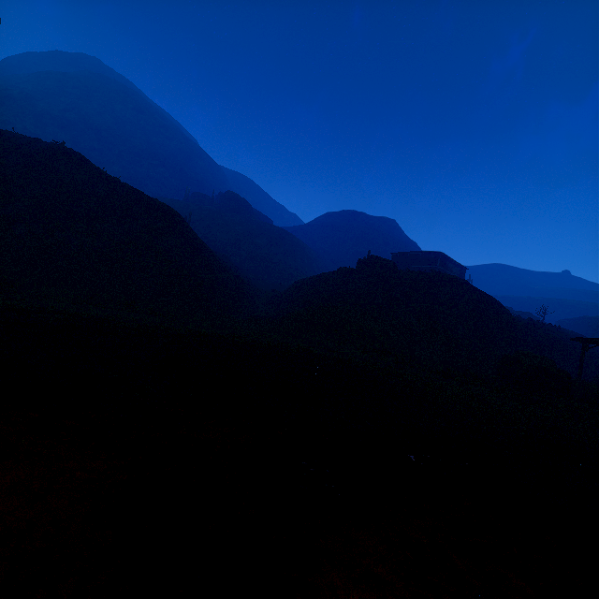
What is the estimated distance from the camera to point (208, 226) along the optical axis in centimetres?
5922

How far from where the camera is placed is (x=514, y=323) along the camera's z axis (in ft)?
87.4

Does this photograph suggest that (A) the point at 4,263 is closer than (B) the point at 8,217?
Yes

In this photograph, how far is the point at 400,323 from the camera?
933 inches

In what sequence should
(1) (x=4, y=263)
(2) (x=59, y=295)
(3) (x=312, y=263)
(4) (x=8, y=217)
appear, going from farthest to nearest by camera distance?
(3) (x=312, y=263), (4) (x=8, y=217), (1) (x=4, y=263), (2) (x=59, y=295)

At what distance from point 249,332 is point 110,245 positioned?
1370 centimetres

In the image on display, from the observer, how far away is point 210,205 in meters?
67.8

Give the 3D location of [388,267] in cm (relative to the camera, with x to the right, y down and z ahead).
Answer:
(1028, -371, 3444)

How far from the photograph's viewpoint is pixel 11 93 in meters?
68.7

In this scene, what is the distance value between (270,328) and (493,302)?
20.7m

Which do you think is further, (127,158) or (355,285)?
(127,158)

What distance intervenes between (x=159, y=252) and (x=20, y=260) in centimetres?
859

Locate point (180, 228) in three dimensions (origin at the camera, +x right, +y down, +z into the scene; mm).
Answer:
(-11113, -6580, 27891)

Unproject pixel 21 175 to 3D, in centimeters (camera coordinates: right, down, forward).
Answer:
(-2086, -932, 2252)

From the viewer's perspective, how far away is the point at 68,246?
2053 cm

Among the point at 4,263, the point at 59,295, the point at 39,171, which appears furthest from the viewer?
the point at 39,171

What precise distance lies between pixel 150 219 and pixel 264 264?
105 feet

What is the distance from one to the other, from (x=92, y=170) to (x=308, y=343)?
26510 mm

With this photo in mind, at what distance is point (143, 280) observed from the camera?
22359mm

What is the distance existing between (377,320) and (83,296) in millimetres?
19982

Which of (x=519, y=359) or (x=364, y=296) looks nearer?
(x=519, y=359)

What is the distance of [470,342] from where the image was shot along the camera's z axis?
77.8ft

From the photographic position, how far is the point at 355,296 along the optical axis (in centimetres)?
2784
